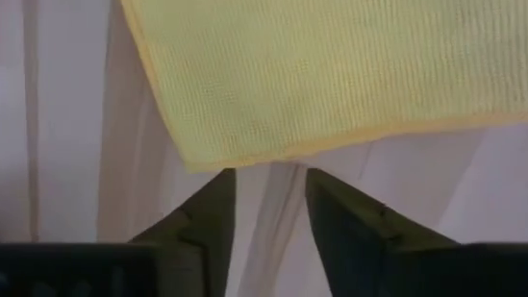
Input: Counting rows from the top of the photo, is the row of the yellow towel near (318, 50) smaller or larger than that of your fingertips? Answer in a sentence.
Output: The row number is smaller for the yellow towel near (318, 50).
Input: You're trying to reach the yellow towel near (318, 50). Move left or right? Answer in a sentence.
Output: I'm going with right.
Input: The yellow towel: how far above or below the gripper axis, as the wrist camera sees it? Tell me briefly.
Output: 3.9 centimeters up.
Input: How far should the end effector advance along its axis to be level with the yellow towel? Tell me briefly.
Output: Roughly 4.0 centimeters ahead of the tips.
